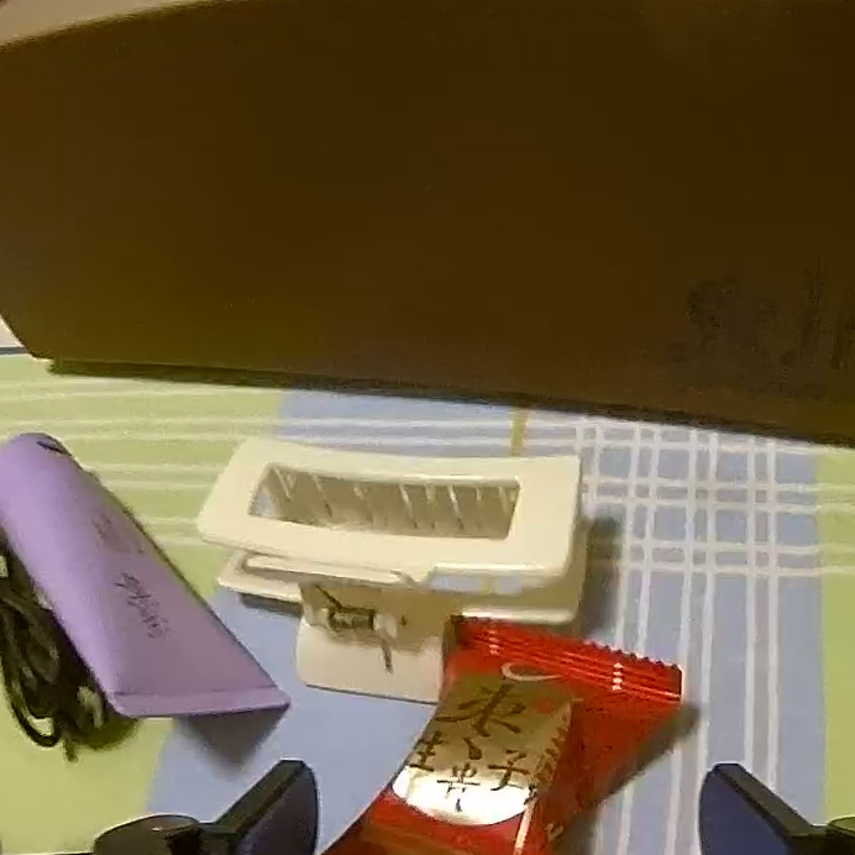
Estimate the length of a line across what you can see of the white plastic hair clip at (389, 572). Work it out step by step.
Actual span ~ 5.3 cm
Opposite edges: (383, 695), (396, 456)
Span in pixels = sqrt((396 - 383)**2 + (695 - 456)**2) = 239 px
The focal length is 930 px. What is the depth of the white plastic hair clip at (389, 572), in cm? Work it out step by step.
Depth = focal length * actual span / span in pixels = 930 * 5.3 / 239 = 20.6 cm
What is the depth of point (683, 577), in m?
0.207
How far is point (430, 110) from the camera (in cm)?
16.2
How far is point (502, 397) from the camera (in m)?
0.243
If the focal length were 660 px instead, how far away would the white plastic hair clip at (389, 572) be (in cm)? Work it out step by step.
Depth = focal length * actual span / span in pixels = 660 * 5.3 / 239 = 14.6 cm
